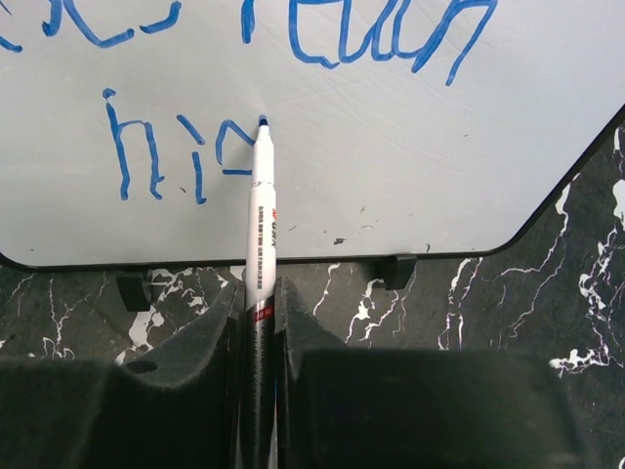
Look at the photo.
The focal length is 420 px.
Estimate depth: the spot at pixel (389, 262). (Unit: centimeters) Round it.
The camera is 26 cm from the spot at pixel (389, 262).

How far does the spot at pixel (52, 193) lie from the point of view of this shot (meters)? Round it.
0.18 m or so.

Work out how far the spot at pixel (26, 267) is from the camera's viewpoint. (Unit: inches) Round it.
About 8 in from the camera.

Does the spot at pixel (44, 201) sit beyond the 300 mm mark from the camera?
Nope

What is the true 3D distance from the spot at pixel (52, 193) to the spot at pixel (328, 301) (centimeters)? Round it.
approx 17 cm

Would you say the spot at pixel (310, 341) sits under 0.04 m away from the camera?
Nope

